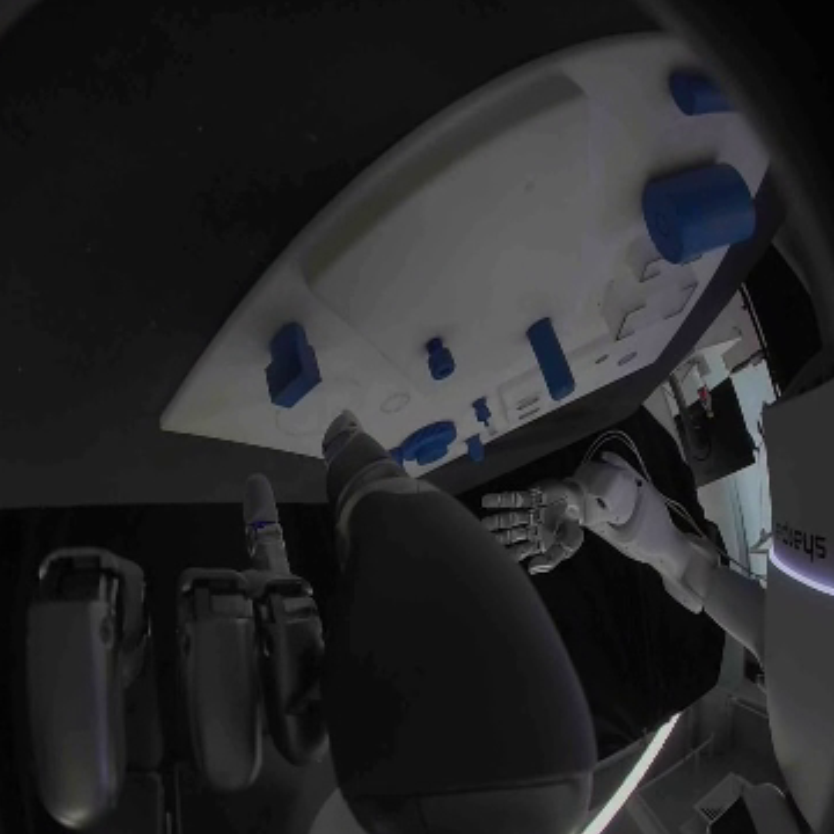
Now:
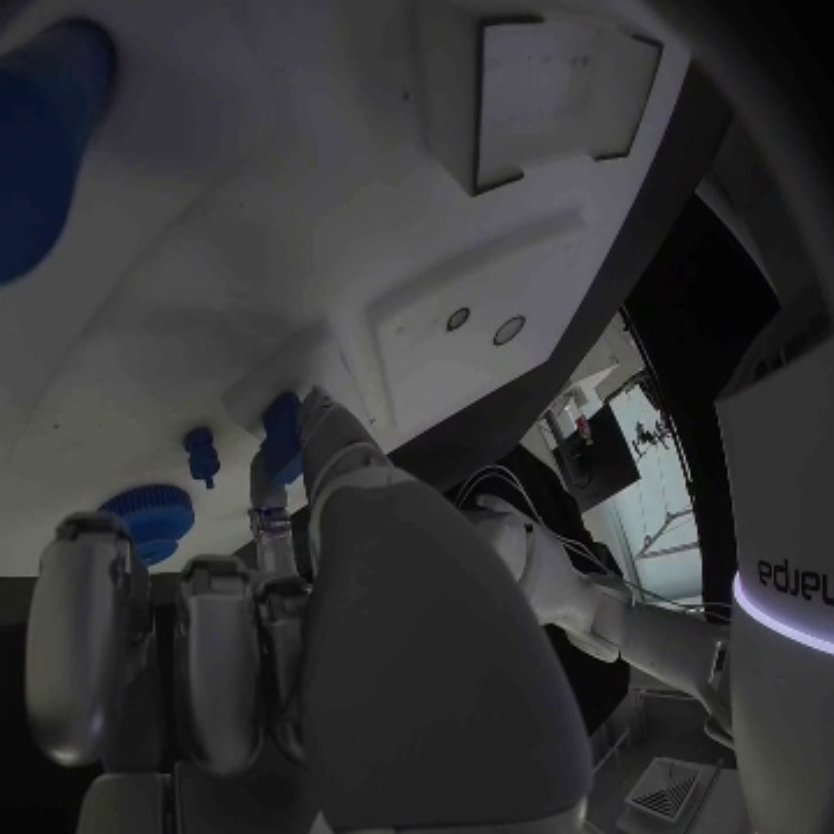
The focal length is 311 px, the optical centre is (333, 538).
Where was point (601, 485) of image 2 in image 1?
[718, 461]
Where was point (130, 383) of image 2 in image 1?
[477, 379]
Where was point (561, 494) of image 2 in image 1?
[679, 463]
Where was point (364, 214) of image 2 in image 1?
[573, 333]
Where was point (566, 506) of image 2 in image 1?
[682, 476]
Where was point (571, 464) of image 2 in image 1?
[691, 434]
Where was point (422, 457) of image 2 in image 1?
[565, 416]
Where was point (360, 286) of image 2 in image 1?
[563, 350]
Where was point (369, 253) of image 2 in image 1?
[571, 342]
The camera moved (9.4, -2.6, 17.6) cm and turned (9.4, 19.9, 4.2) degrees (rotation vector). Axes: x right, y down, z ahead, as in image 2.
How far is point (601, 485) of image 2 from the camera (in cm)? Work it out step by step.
Match in image 1: (718, 461)
Lens distortion: too large to triangulate
Estimated depth ≈ 119.0 cm
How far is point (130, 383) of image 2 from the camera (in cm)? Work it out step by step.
Match in image 1: (477, 379)
Lens distortion: too large to triangulate
Estimated depth ≈ 8.9 cm
